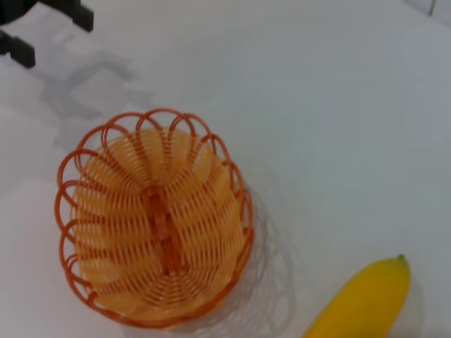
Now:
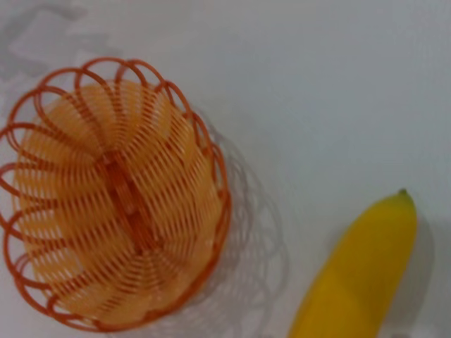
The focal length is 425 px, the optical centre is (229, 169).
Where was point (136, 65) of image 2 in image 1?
[190, 118]
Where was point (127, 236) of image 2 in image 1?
[158, 257]
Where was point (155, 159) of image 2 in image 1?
[192, 197]
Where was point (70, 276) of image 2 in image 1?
[107, 281]
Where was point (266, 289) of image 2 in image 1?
[272, 323]
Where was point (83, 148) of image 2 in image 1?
[132, 180]
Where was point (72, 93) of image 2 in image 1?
[133, 133]
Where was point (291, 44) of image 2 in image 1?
[320, 122]
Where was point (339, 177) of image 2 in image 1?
[348, 237]
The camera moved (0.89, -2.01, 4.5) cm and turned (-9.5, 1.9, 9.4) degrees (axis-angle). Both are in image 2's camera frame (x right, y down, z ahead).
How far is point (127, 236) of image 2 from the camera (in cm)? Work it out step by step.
Same point in image 1: (158, 257)
Lens distortion: small
Without the rotation = (158, 257) rotated by (9.5, -1.9, -9.4) degrees = (155, 197)
Disparity in y = 197 - 236 = -39 px
Pixels from centre = 197 - 169 = 28 px
Depth = (focal length × move down - pixels from centre × move ahead) / disparity = (425 × (-2.01) - 28 × 4.5) / (-39) = (-854.25 - 126) / (-39) = -980.25 / (-39) = 25.1 cm
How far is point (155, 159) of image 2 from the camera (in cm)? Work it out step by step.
Same point in image 1: (192, 197)
Lens distortion: small
Without the rotation = (192, 197) rotated by (9.5, -1.9, -9.4) degrees = (177, 134)
Disparity in y = 134 - 159 = -25 px
Pixels from centre = 134 - 169 = -35 px
Depth = (focal length × move down - pixels from centre × move ahead) / disparity = (425 × (-2.01) - (-35) × 4.5) / (-25) = (-854.25 - (-157.5)) / (-25) = -696.75 / (-25) = 27.9 cm
